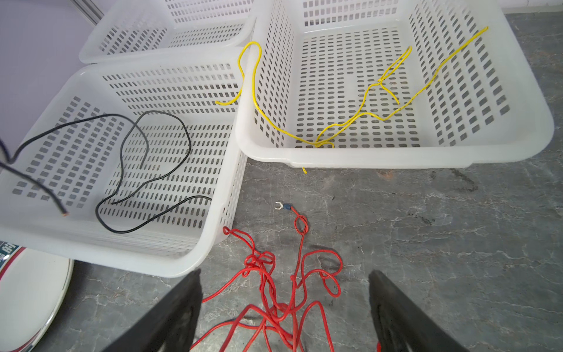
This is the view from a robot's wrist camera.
Q: Say the depth of pixel 518,149. Give it in millimeters. Answer in JSON.
A: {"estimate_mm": 149}
Q: Tell which is farther away: pixel 465,239 or pixel 101,32. Answer in JSON.
A: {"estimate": "pixel 101,32"}
Q: Need depth of pixel 307,234 from the camera. Give it in millimeters. Answer in JSON.
A: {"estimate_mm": 257}
Q: Which is closest to the camera between pixel 218,202 and pixel 319,250? Answer in JSON.
A: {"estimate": "pixel 218,202"}
Q: Pixel 212,110 is how far from the camera? Give it in millimeters. Answer in JSON.
A: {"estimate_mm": 353}
Q: Judging from the image, how far is pixel 319,250 from pixel 518,149? Give it in millimeters. Answer in JSON.
A: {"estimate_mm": 196}
Q: If you measured straight from pixel 101,32 to pixel 218,202 with a ruler, what would you get? Give it in millimeters. Answer in JSON.
A: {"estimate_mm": 463}
Q: How far would I have to move to get from pixel 307,234 to pixel 212,110 in a straight line? Give it in millimeters. Answer in JSON.
A: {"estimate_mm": 257}
